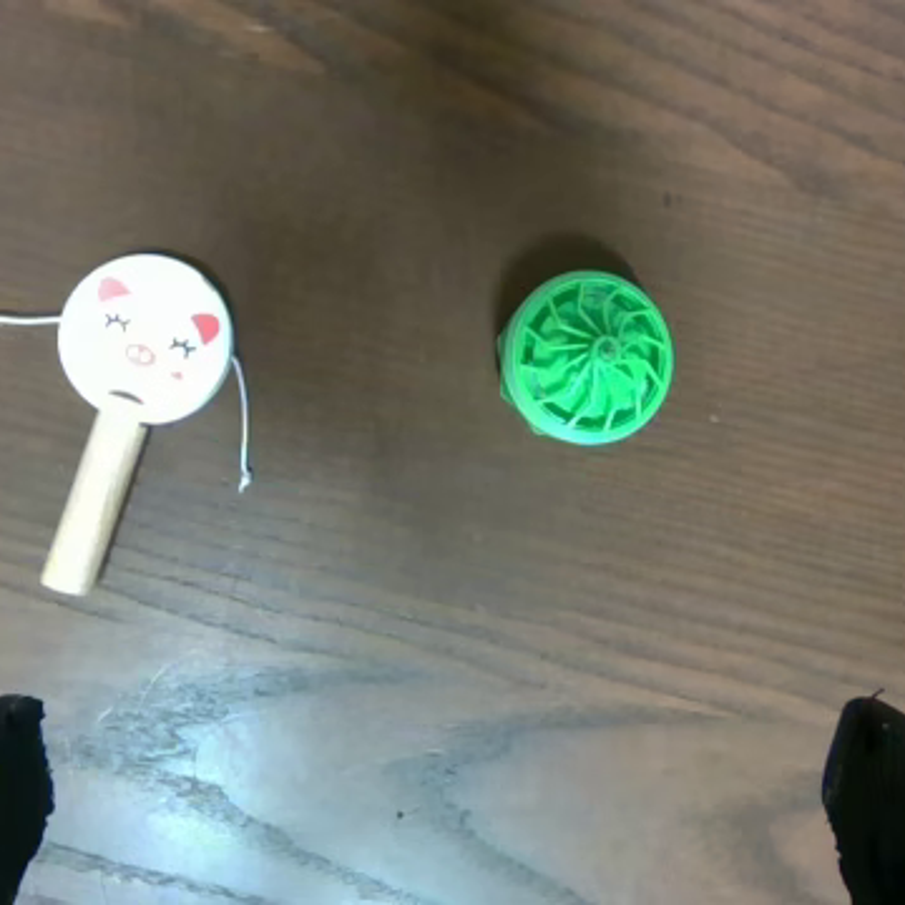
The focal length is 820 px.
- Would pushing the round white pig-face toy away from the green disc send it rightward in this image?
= no
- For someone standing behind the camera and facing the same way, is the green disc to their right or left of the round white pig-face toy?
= right
